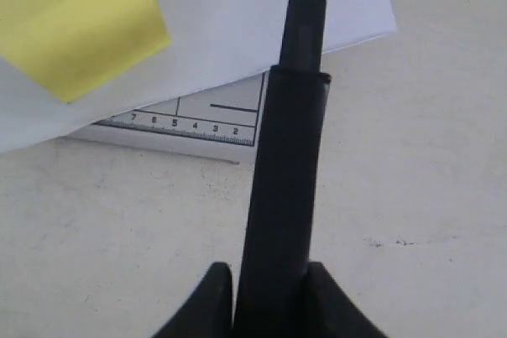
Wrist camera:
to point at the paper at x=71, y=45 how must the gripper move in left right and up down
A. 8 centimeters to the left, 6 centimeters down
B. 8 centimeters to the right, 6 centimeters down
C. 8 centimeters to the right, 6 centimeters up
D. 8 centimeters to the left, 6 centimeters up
D
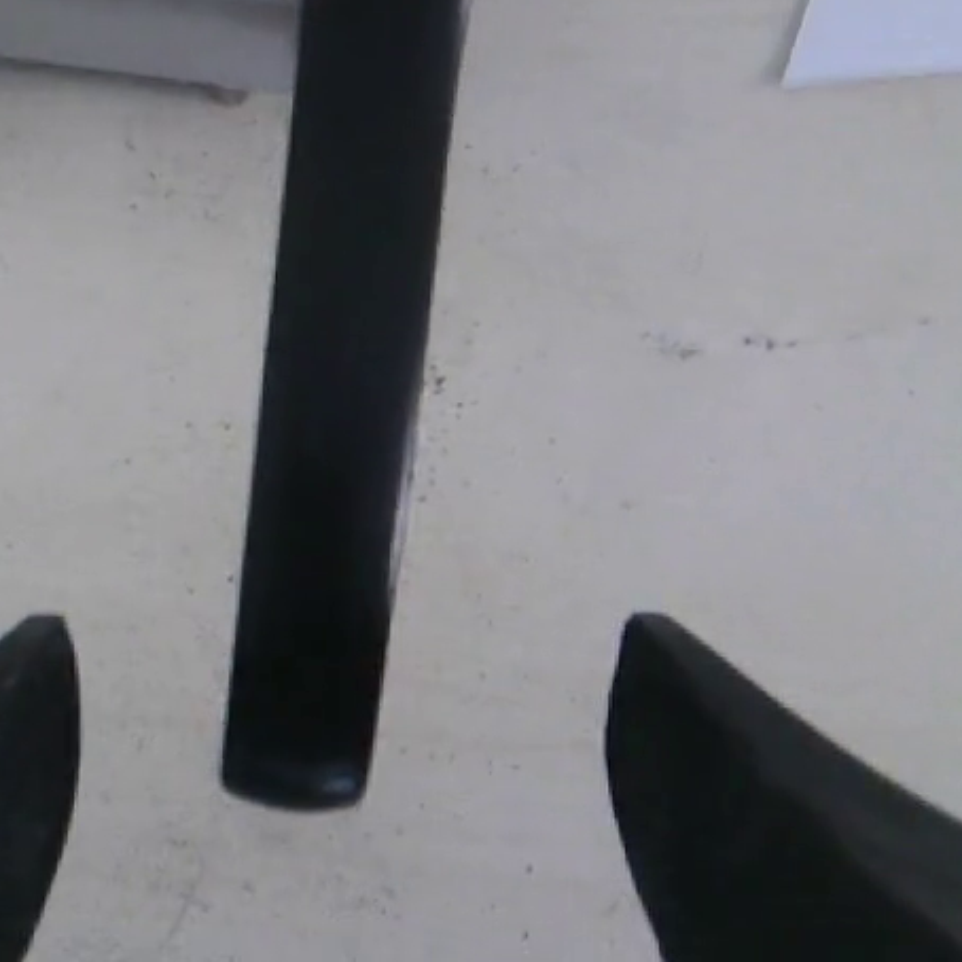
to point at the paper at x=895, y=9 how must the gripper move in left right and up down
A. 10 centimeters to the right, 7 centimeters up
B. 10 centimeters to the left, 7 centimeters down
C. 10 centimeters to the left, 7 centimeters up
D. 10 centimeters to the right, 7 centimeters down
A
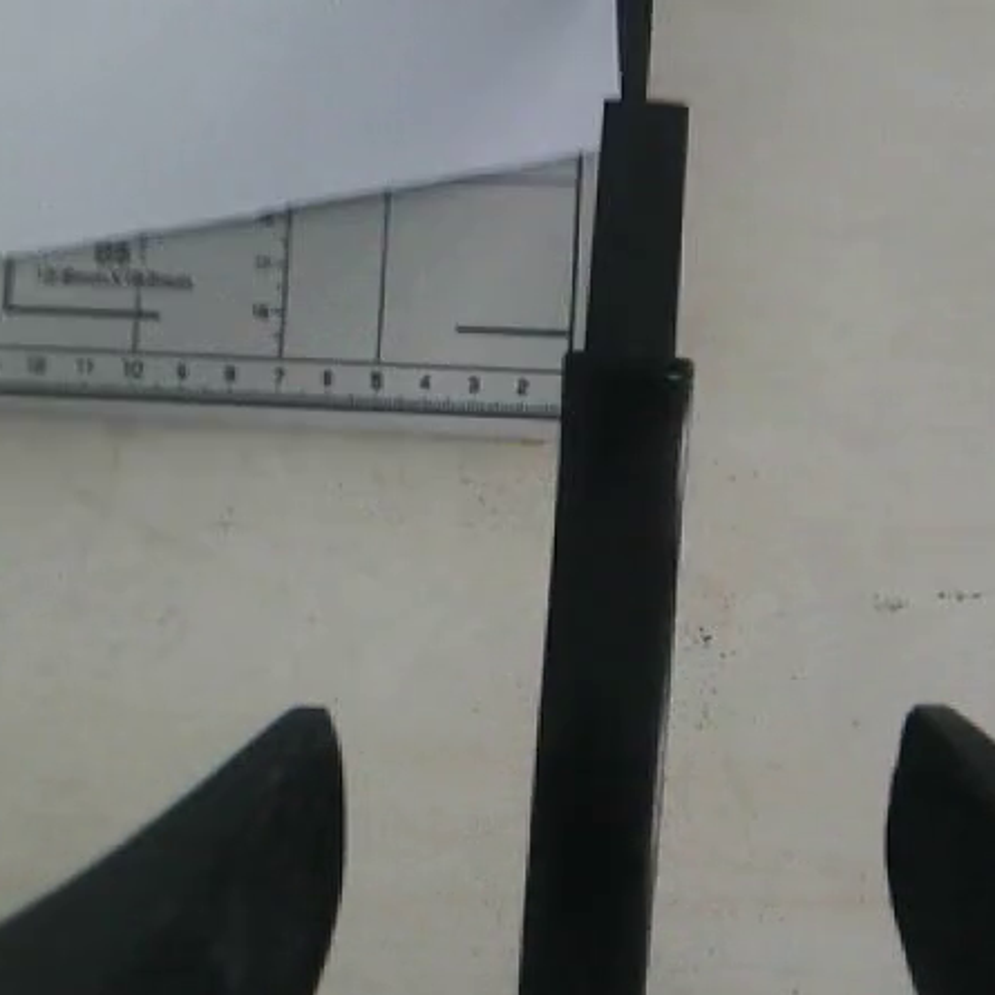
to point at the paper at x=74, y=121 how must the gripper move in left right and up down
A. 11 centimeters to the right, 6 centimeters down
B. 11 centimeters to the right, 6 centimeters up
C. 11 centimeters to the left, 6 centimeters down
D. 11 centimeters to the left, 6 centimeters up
D
